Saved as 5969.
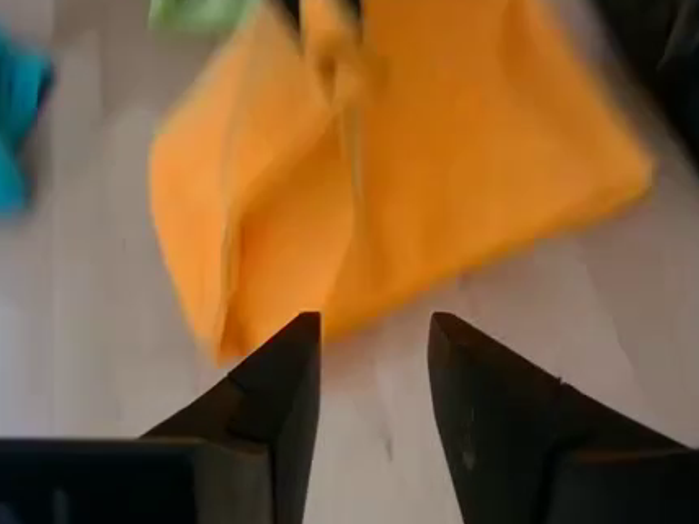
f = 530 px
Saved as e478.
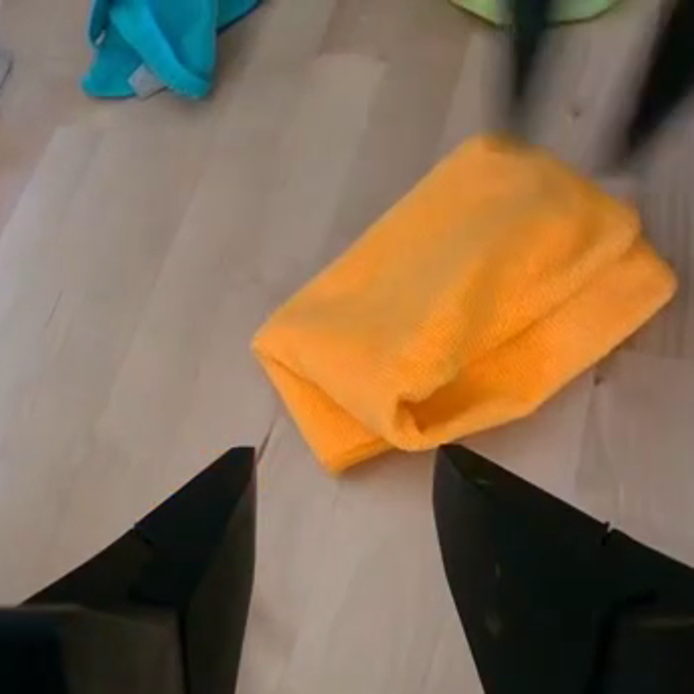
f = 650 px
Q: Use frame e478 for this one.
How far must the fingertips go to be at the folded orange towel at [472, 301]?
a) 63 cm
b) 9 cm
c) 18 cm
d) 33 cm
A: c
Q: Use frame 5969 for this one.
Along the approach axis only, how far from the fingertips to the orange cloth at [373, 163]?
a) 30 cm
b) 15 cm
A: b
